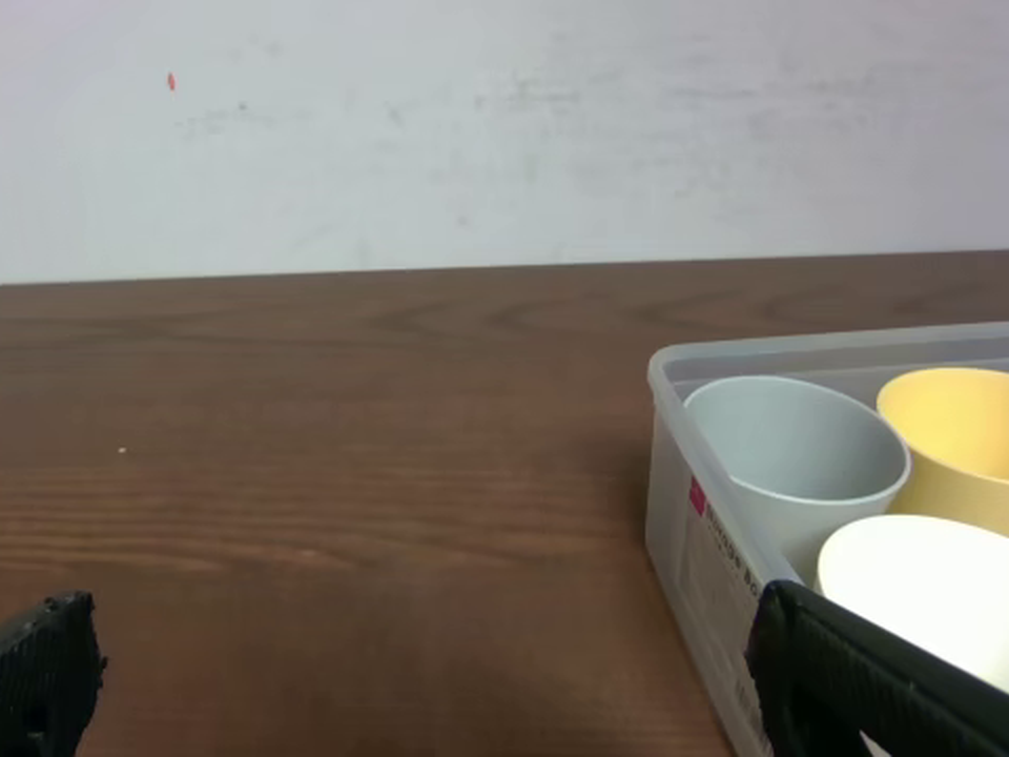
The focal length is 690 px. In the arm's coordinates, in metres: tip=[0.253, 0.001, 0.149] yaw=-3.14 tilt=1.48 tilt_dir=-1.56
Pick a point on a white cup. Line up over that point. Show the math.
White cup: pixel (814, 455)
Spot straight below the gripper: below the picture
Offset right in the picture ≈ 0.161 m
Offset up in the picture ≈ 0.156 m
Picture right, in the arm's axes = (cos(yaw), sin(yaw)) = (cos(-3.14), sin(-3.14)) = (-1.000, -0.002)
Picture up, in the arm's axes = (-sin(yaw), cos(yaw)) = (0.002, -1.000)
Move = offset right · picture right + offset up · picture up = 0.161 · (-1.000, -0.002) + 0.156 · (0.002, -1.000) = (-0.161, -0.156) m
Goal = tip + move = (0.253, 0.001) + (-0.161, -0.156) = (0.092, -0.155) m
Distance to move = √((-0.161)² + (-0.156)²) = 0.224 m
Lined up already (within 0.02 m)? 0.224 ≥ 0.02, so no
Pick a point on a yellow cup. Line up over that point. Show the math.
Yellow cup: pixel (982, 421)
Spot straight below the gripper: below the picture
Offset right in the picture ≈ 0.227 m
Offset up in the picture ≈ 0.161 m
Picture right, in the arm's axes = (cos(yaw), sin(yaw)) = (cos(-3.14), sin(-3.14)) = (-1.000, -0.002)
Picture up, in the arm's axes = (-sin(yaw), cos(yaw)) = (0.002, -1.000)
Move = offset right · picture right + offset up · picture up = 0.227 · (-1.000, -0.002) + 0.161 · (0.002, -1.000) = (-0.227, -0.161) m
Goal = tip + move = (0.253, 0.001) + (-0.227, -0.161) = (0.026, -0.160) m
Distance to move = √((-0.227)² + (-0.161)²) = 0.278 m
Lined up already (within 0.02 m)? 0.278 ≥ 0.02, so no
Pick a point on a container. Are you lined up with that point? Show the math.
Container: pixel (715, 558)
Spot straight below the gripper: below the picture
Offset right in the picture ≈ 0.097 m
Offset up in the picture ≈ 0.095 m
Picture right, in the arm's axes = (cos(yaw), sin(yaw)) = (cos(-3.14), sin(-3.14)) = (-1.000, -0.002)
Picture up, in the arm's axes = (-sin(yaw), cos(yaw)) = (0.002, -1.000)
Move = offset right · picture right + offset up · picture up = 0.097 · (-1.000, -0.002) + 0.095 · (0.002, -1.000) = (-0.097, -0.095) m
Goal = tip + move = (0.253, 0.001) + (-0.097, -0.095) = (0.156, -0.094) m
Distance to move = √((-0.097)² + (-0.095)²) = 0.136 m
Lined up (within 0.02 m)? 0.136 ≥ 0.02, so no
